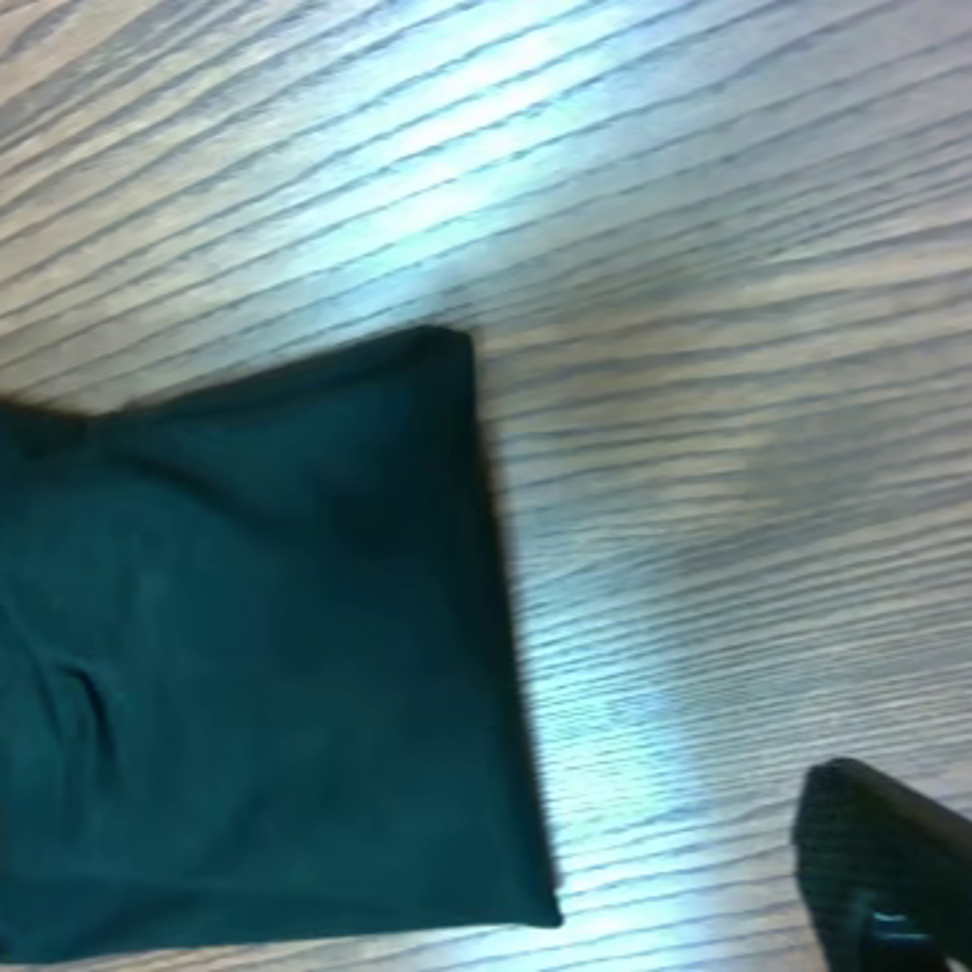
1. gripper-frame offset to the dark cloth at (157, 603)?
0.079 m left, 0.087 m down, 0.176 m forward
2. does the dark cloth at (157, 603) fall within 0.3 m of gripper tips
yes
